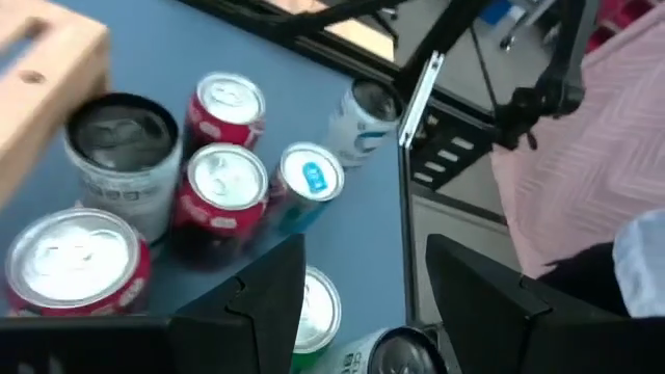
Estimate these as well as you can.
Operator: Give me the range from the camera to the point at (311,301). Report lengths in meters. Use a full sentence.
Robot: From the viewpoint of this photo, the point at (311,301) is 0.234 meters away.
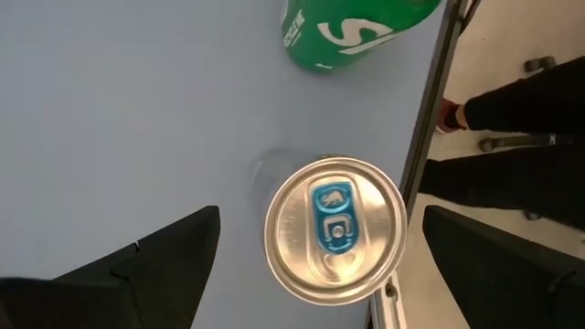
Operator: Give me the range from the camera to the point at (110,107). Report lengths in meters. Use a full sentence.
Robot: From the viewpoint of this photo, the point at (110,107) is 0.198 meters away.
